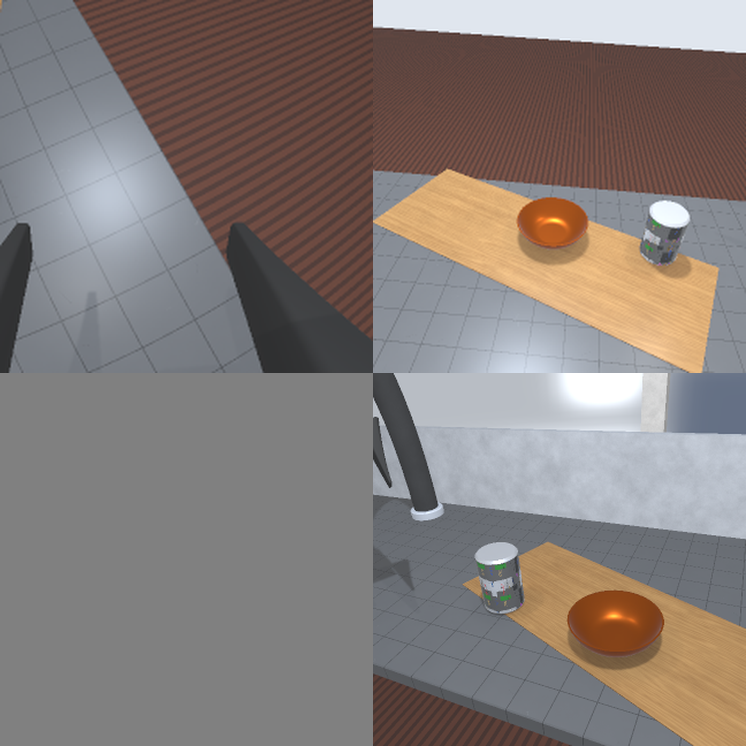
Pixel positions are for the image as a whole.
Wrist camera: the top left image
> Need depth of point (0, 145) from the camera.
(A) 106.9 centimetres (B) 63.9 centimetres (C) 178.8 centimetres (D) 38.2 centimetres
D
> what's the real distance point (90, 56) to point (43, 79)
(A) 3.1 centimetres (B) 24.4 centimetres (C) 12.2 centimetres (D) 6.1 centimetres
D
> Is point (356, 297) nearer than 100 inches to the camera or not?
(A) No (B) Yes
B
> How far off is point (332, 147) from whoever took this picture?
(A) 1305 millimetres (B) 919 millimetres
A
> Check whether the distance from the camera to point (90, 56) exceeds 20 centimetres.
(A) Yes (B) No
A
